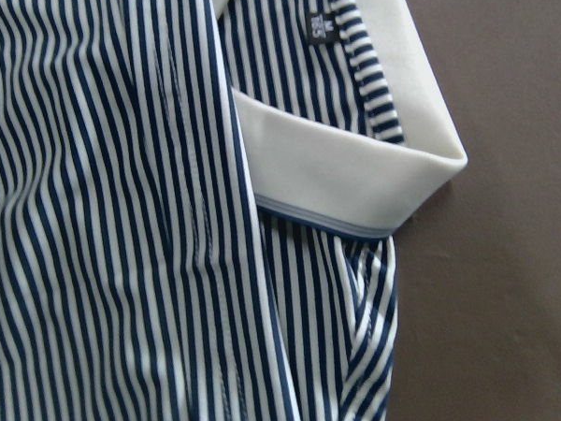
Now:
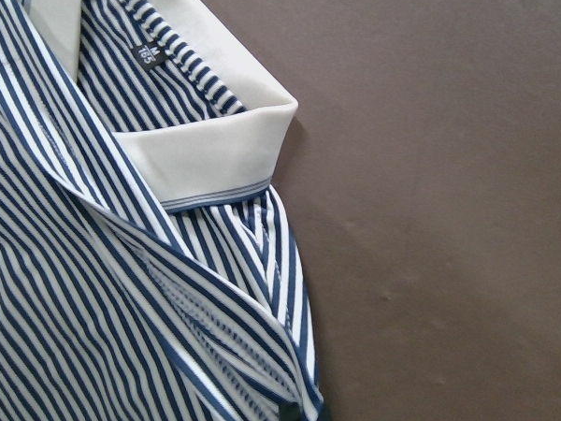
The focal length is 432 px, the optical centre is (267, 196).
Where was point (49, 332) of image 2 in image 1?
[131, 312]
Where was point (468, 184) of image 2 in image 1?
out of view
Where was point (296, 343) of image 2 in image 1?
out of view
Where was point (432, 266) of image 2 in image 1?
out of view
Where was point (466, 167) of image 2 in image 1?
out of view
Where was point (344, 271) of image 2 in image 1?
[491, 387]
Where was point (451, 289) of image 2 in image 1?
out of view
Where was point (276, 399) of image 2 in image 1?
out of view
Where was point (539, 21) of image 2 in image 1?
out of view
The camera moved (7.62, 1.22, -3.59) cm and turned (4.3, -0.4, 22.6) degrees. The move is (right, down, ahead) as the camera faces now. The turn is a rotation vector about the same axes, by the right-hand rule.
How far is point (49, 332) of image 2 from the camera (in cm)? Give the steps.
Same point in image 1: (131, 312)
Lens distortion: small
With the camera's turn undone = (131, 312) rotated by (-4.3, 0.4, -22.6) degrees = (193, 391)
Parallax in x = 193 − 49 = 144 px
Pixels from centre = 193 − 267 = -74 px
Depth = (focal length × move right − pixels from centre × move ahead) / parallax = (432 × 7.62 − (-74) × (-3.59)) / 144 = (3291.84 − 265.66) / 144 = 3026.18 / 144 = 21.0 cm
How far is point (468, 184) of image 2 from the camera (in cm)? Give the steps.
Same point in image 1: out of view, so can't triangulate
Estimated depth ≈ 19.0 cm
